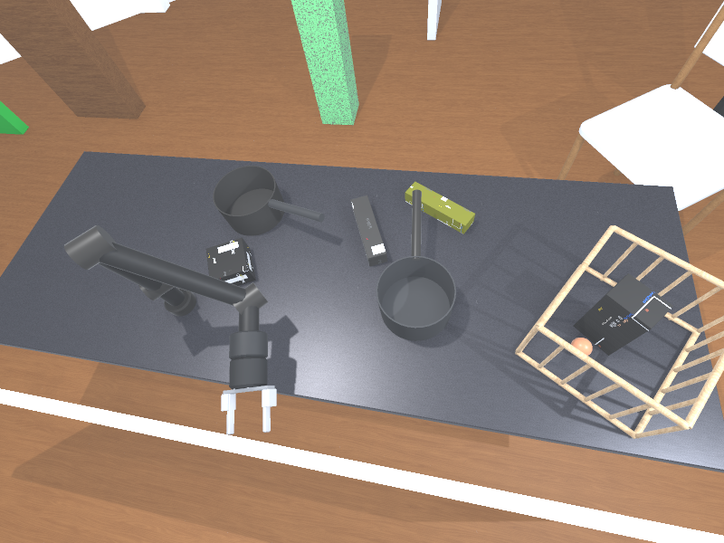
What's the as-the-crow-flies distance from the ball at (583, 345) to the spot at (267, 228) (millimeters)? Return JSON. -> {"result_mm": 804}
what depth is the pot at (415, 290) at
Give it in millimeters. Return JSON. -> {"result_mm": 937}
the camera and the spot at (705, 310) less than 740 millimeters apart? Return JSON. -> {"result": false}
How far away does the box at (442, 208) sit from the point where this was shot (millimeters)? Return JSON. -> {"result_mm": 994}
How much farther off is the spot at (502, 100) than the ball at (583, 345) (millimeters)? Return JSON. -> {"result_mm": 1329}
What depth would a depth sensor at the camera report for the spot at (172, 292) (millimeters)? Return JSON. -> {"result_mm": 918}
